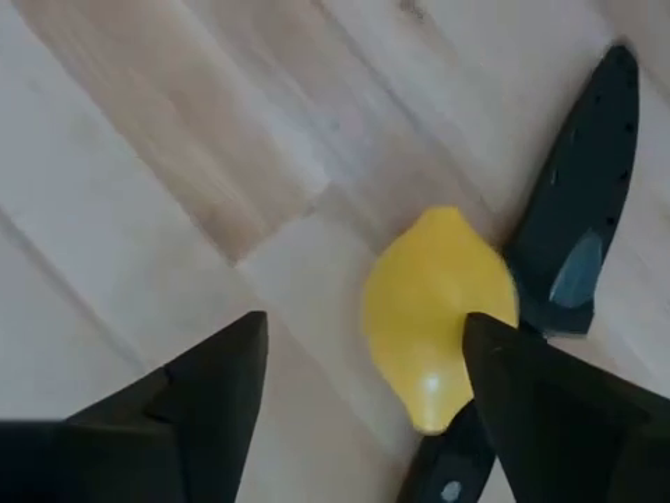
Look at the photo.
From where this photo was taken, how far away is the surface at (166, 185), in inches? 5.8 in.
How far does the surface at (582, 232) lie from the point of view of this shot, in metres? 0.151 m.
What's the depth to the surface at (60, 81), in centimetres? 14.5 cm.
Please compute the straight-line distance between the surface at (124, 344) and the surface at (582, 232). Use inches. 6.1 in.
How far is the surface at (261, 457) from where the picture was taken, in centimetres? 15.2 cm.
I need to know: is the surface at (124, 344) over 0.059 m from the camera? Yes.
